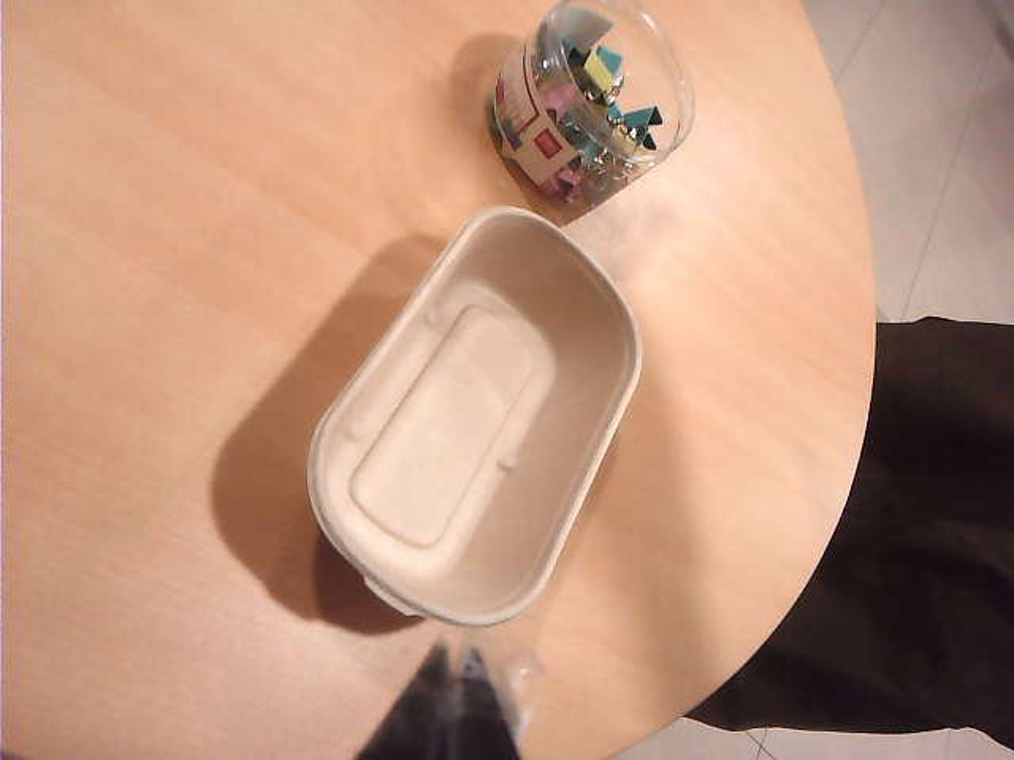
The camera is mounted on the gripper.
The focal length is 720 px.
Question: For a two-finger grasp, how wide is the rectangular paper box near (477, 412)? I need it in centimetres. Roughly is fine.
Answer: 11 centimetres

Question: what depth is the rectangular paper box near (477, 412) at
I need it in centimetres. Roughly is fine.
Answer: Close to 35 centimetres.

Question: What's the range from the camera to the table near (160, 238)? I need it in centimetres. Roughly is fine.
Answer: Around 29 centimetres.

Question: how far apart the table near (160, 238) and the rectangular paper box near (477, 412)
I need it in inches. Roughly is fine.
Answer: roughly 6 inches

